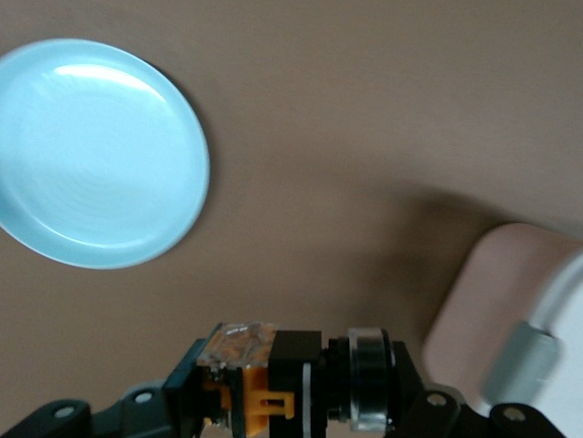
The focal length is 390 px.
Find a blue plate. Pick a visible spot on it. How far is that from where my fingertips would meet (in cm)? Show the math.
Where the fingertips would meet: at (299, 369), depth ≈ 16.4 cm
Blue plate: at (103, 153), depth ≈ 32.9 cm
Forward = object depth - fingertip depth = 32.9 - 16.4 = 16.5 cm
Right of the fingertips ≈ -17.6 cm
Down from the fingertips ≈ -11.9 cm
Distance = sqrt(forward^2 + right^2 + down^2) = sqrt(16.5^2 + (-17.6)^2 + (-11.9)^2) = 26.9 cm
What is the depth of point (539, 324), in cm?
26.9
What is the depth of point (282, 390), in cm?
12.2
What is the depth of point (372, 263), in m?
0.402
